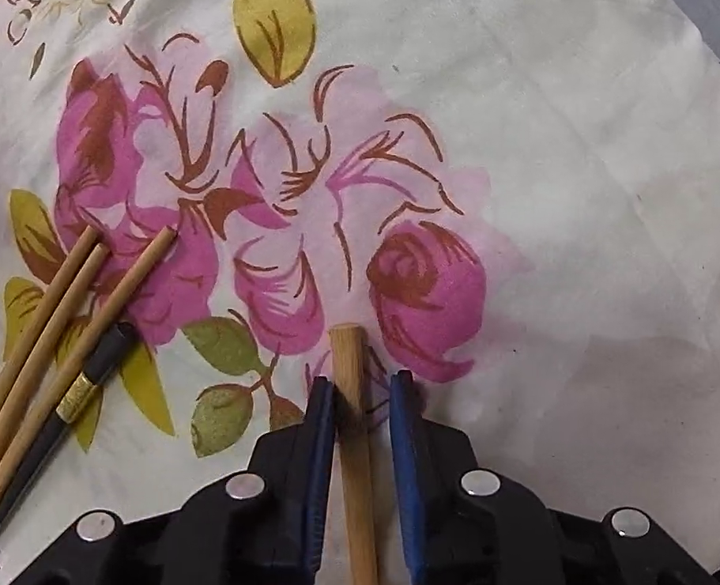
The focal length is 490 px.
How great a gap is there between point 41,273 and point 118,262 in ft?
0.109

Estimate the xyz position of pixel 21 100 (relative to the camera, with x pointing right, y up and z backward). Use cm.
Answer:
(-12.0, 6.6, -13.1)

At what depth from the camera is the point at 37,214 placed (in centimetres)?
13.3

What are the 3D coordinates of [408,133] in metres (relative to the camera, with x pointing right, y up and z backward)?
(0.012, 0.041, -0.120)

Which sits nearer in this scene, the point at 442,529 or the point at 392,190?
the point at 442,529

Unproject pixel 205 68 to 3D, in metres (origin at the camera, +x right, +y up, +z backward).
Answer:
(-0.044, 0.064, -0.124)

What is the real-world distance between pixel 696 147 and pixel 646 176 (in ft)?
0.069

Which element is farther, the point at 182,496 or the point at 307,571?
the point at 182,496

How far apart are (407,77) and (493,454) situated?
4.09 inches

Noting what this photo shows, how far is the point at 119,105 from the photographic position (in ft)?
0.418

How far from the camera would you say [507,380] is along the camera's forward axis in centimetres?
12.3

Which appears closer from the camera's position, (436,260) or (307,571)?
(307,571)

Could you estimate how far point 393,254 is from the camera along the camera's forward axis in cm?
12.4

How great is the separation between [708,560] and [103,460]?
21.2cm

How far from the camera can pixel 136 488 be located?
0.137 m

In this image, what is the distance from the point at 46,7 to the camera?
0.128 meters

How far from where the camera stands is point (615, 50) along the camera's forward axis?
0.111 meters

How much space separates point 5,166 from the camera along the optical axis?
13.4 centimetres

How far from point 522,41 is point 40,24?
16.4cm

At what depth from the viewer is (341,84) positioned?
0.121 metres

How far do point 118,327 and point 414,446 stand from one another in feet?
0.299
